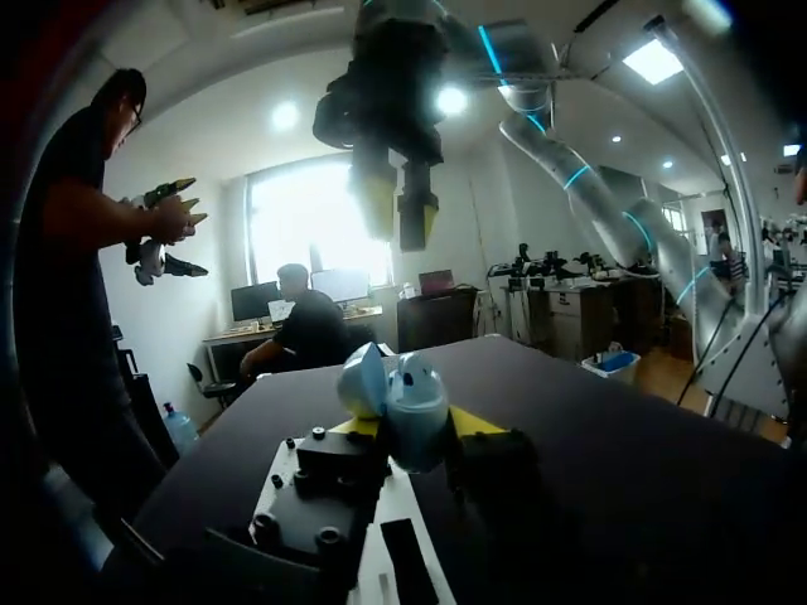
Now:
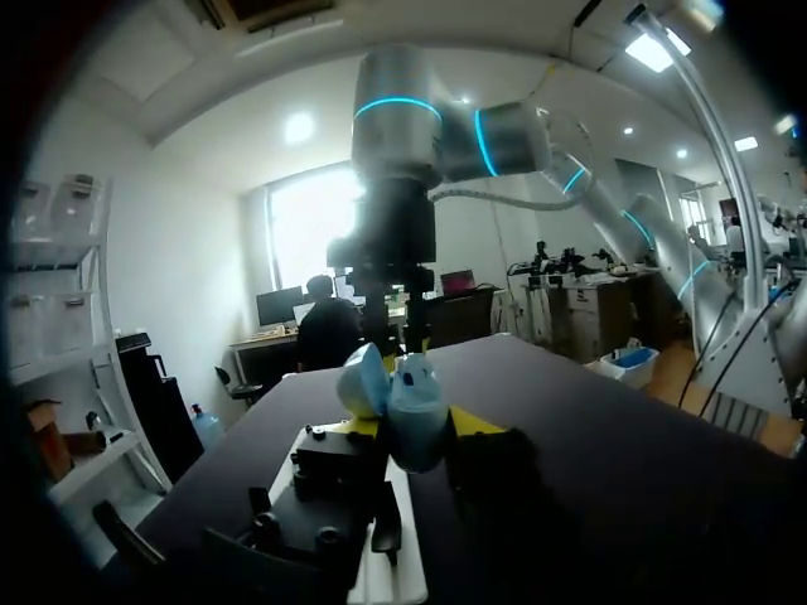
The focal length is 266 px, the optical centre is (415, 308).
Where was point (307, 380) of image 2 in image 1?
[287, 379]
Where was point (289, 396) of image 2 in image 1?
[269, 396]
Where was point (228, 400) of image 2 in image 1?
[201, 398]
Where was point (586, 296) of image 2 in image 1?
[569, 300]
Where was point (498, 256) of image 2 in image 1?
[478, 257]
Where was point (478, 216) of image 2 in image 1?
[459, 216]
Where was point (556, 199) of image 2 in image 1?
[539, 202]
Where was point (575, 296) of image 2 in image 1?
[557, 299]
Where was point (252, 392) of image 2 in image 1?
[225, 390]
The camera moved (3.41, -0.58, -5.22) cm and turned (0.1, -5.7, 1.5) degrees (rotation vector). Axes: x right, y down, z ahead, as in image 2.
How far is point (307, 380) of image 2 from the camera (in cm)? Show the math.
Match in image 1: (287, 379)
Lens distortion: too large to triangulate
Depth ≈ 65.8 cm
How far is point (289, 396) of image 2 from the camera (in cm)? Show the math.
Match in image 1: (269, 396)
Lens distortion: too large to triangulate
Depth ≈ 54.5 cm
